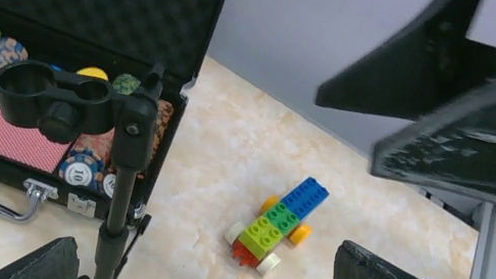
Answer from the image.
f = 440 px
[request] Distance of the tripod stand at [65, 102] from the lens?
[reply] 0.197 meters
[request] How far is the tripod stand at [65, 102] laterally from where the fingertips are?
[reply] left 0.061 meters
[request] Ignoring left-right and up-down, how far ahead of the fingers along the tool axis is the multicoloured block train at [252, 239]?
[reply] 0.175 meters
[request] Check whether the multicoloured block train at [252, 239] lies right of the TCP.
[reply] yes
